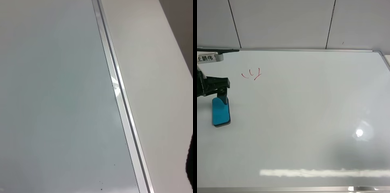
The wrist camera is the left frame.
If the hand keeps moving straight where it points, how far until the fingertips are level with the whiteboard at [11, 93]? 29.7cm or so.
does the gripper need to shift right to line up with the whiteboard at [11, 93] No
